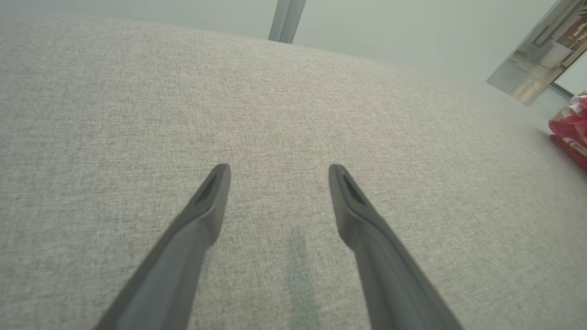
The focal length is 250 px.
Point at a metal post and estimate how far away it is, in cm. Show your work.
Pixel: (291, 9)
Opposite edges: (275, 8), (301, 15)
Span in pixels = sqrt((301 - 275)**2 + (15 - 8)**2) = 27 px
Real span ~ 6.7 cm
Distance = focal length * real span / span in pixels = 250 * 6.7 / 27 = 62.0 cm
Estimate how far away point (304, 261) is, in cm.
12.1
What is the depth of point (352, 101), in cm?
24.0
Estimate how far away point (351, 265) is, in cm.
12.6
